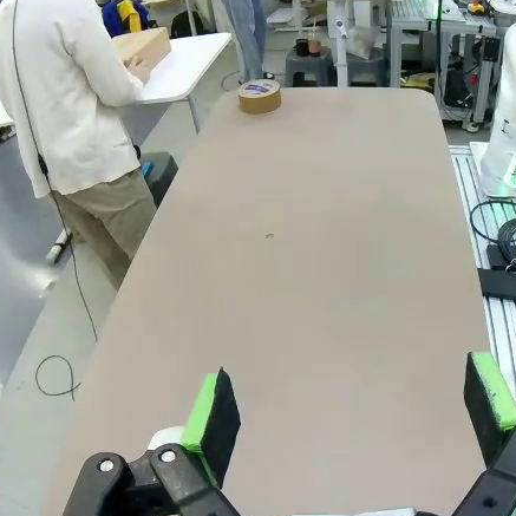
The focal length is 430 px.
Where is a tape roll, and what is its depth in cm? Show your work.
Location: (260, 93)
Edge pixels: (238, 99), (280, 94)
Span in the image = sqrt((280 - 238)^2 + (99 - 94)^2) = 42 px
Actual span ≈ 10.9 cm
Distance from the camera = focal length * actual span / span in the image = 430 * 10.9 / 42 = 111.6 cm
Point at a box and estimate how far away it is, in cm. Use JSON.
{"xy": [150, 45], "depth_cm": 136.3}
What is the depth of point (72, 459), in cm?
48.3
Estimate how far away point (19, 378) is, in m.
1.540
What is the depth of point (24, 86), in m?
0.834
